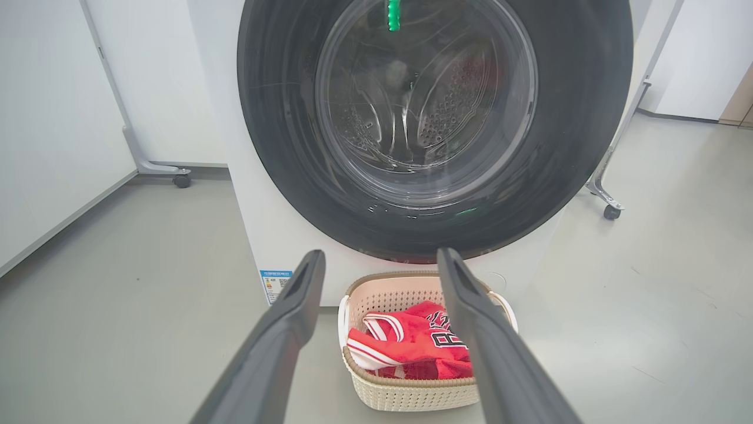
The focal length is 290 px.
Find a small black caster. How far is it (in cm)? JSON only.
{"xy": [181, 180], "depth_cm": 106.2}
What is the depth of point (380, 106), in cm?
44.6
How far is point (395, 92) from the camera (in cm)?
43.5
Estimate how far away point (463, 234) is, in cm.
47.1
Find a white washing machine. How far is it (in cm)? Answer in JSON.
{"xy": [416, 113], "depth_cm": 45.3}
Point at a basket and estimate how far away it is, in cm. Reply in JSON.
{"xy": [388, 292], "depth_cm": 56.3}
